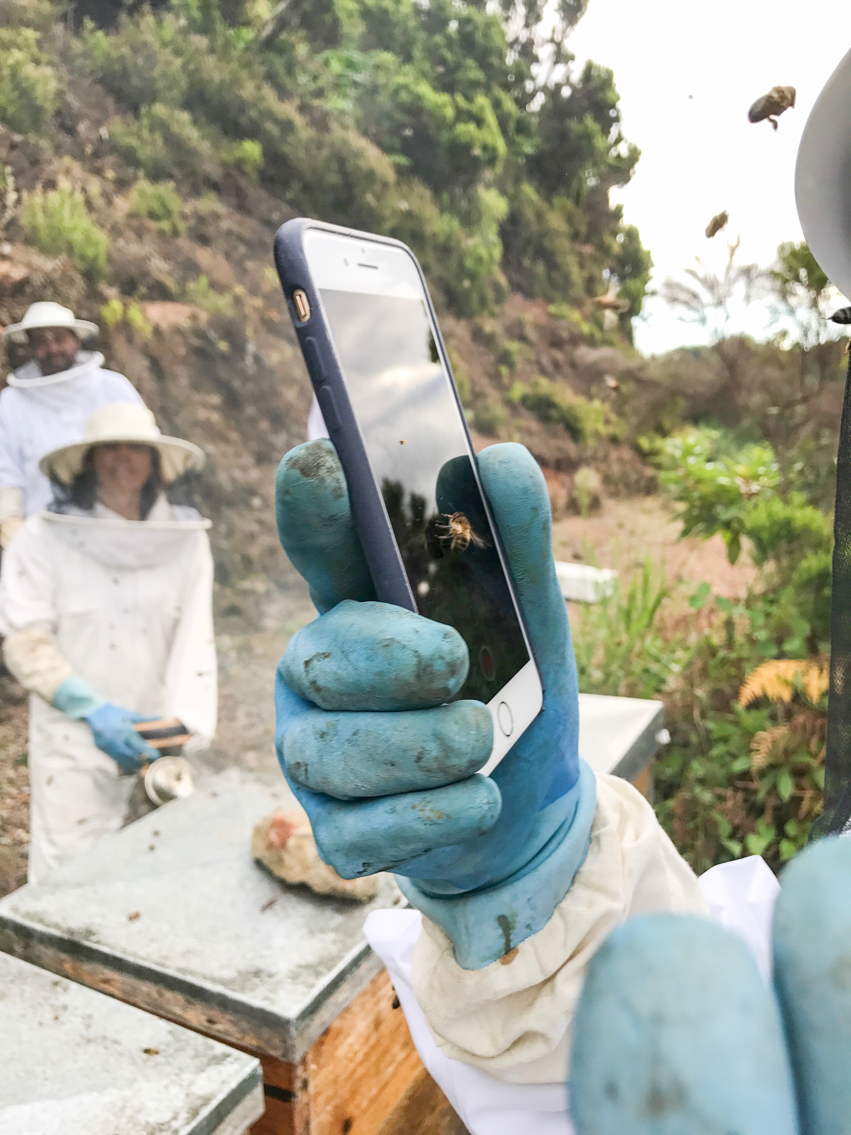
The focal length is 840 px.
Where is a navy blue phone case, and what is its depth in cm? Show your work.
Location: (343, 408)
Edge pixels: (302, 217), (401, 605)
Span in pixels = √((401 - 302)² + (605 - 217)²) = 400 px
True span ≈ 9.3 cm
Distance from the camera = focal length · true span / span in pixels = 840 · 9.3 / 400 = 19.5 cm
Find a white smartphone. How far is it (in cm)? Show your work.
Location: (407, 455)
Edge pixels: (321, 224), (516, 737)
Span in pixels = √((516 - 321)² + (737 - 224)²) = 549 px
True span ≈ 14.3 cm
Distance from the camera = focal length · true span / span in pixels = 840 · 14.3 / 549 = 21.9 cm
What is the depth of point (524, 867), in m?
0.237
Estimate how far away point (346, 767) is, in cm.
19.0
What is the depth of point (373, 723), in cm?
18.9
